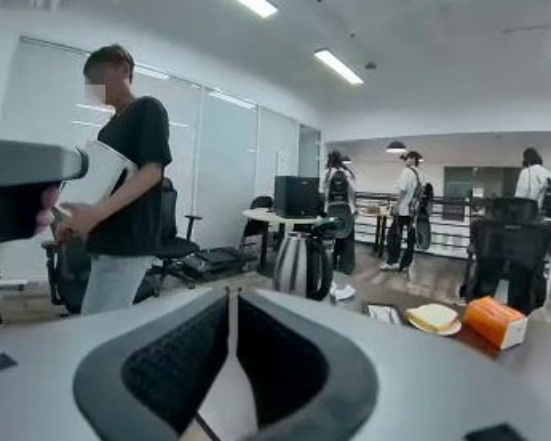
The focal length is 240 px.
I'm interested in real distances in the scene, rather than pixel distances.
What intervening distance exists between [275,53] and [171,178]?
293.0 centimetres

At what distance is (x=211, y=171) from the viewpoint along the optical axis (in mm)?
3102

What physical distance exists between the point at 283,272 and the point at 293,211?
81.65 inches

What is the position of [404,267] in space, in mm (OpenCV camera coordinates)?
(1898, 727, 3482)

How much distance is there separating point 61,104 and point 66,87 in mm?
191

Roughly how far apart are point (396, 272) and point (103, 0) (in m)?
5.08

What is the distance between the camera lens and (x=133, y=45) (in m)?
1.95

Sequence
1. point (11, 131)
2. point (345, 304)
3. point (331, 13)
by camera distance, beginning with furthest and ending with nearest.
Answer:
point (331, 13), point (11, 131), point (345, 304)

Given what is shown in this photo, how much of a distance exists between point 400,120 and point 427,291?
3.22m

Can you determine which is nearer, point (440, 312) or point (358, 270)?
point (440, 312)

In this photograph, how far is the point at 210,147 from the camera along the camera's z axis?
3.01 metres

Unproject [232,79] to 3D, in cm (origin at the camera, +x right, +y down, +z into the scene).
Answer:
(-58.9, -205.9, 309.0)

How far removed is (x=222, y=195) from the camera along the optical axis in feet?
10.86

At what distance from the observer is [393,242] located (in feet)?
11.56

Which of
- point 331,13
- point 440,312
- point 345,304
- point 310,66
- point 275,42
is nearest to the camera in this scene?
point 440,312

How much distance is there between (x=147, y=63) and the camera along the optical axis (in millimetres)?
2141

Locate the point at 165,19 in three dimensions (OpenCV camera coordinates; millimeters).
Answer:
(-1310, -2468, 2135)

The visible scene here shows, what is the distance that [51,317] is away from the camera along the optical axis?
1.35 m

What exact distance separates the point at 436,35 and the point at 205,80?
3.91 meters

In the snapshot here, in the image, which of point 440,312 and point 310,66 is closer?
point 440,312

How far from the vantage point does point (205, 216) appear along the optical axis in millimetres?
3143

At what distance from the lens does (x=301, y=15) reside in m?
2.83

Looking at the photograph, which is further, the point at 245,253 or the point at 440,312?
the point at 245,253
